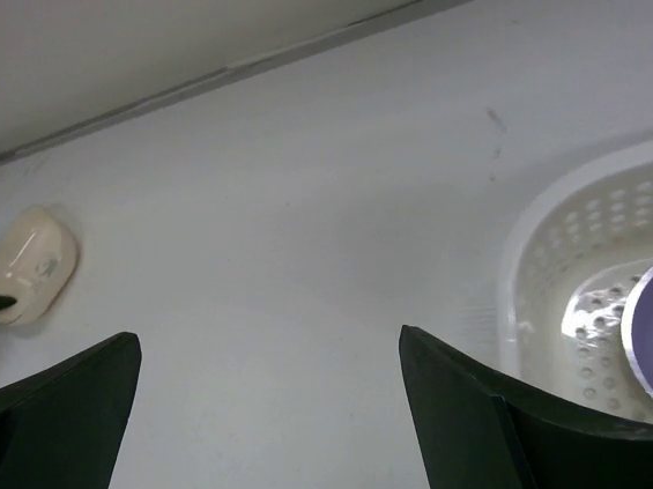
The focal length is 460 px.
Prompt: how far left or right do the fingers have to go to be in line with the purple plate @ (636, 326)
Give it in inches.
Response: 6.8 inches to the right, approximately.

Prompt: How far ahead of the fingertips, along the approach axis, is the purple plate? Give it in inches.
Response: Close to 1.6 inches.

